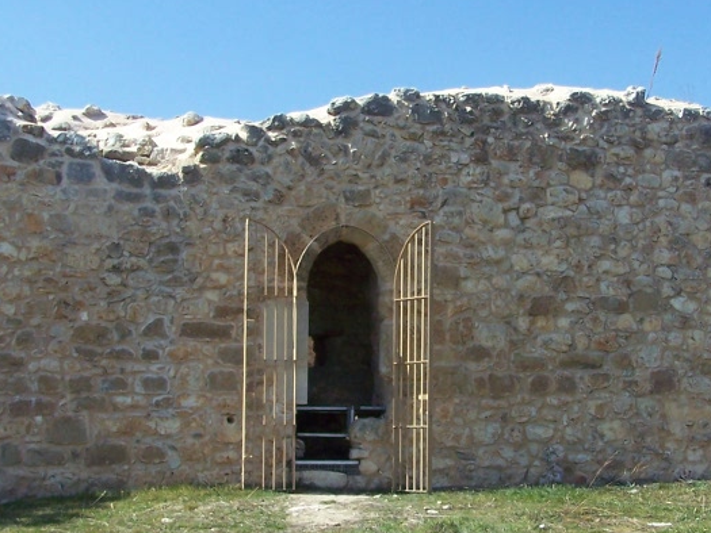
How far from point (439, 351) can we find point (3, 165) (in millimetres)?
3851

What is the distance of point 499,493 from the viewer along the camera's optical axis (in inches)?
337

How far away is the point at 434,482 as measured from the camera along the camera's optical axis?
8926 millimetres

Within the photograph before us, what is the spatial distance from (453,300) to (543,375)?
103 centimetres

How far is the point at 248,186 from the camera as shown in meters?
8.98

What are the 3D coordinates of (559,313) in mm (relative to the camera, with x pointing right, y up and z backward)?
(1787, -408, -9361)

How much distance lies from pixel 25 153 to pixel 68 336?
4.93 feet

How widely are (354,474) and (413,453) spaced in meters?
0.54

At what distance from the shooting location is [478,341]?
9164mm

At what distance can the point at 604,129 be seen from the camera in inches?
380

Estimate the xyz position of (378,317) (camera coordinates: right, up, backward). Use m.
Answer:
(0.20, -0.44, -9.32)

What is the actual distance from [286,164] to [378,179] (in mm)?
793

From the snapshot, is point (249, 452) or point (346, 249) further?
point (346, 249)

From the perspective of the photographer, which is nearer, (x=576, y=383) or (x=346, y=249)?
(x=576, y=383)

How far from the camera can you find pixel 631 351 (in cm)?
945

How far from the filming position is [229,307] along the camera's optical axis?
29.0 feet

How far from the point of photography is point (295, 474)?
8718 mm

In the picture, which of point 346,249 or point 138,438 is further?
point 346,249

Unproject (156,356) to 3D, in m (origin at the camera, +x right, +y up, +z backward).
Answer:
(-1.61, -0.73, -8.69)

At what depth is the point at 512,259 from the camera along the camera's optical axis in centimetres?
933

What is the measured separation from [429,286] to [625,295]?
1918 millimetres
